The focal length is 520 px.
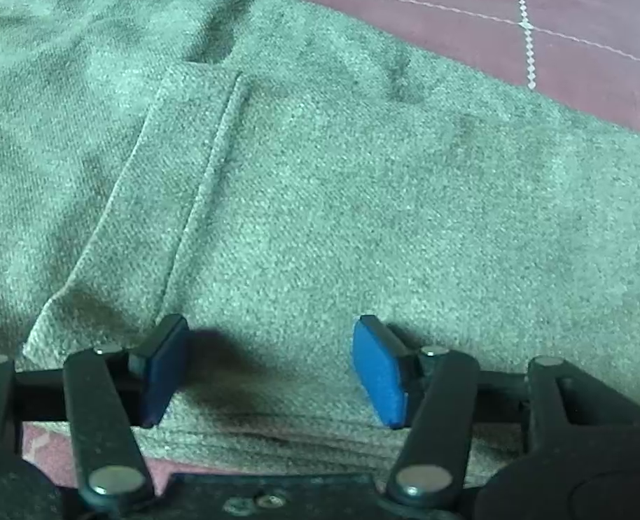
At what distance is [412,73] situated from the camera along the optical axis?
9.33 inches

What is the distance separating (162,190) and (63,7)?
0.564 feet

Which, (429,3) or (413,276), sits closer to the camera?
(413,276)

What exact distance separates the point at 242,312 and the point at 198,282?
1.9 cm

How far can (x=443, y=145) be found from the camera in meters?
0.205

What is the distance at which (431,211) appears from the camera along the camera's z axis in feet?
0.623

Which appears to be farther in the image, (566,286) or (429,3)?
(429,3)

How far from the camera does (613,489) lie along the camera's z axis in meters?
0.054

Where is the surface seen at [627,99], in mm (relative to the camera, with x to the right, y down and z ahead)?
(197, -95, 273)

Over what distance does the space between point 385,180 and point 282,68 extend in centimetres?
8.2

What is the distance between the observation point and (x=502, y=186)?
0.198 metres

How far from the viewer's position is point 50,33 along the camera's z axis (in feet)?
0.796

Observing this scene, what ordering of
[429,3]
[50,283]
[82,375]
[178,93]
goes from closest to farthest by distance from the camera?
[82,375]
[50,283]
[178,93]
[429,3]

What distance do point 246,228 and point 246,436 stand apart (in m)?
0.076

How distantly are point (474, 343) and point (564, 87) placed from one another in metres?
0.200

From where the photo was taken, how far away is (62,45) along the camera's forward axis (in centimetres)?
23.1

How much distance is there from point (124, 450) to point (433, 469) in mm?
41

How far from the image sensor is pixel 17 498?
0.160 feet

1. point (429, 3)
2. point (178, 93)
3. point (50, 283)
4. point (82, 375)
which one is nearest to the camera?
point (82, 375)

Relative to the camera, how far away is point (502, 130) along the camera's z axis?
0.213 metres

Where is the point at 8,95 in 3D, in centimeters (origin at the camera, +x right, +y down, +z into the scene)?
(-15.2, -7.8, 21.0)

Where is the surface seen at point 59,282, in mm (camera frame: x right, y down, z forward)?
(-90, 9, 163)

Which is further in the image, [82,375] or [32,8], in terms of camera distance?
[32,8]
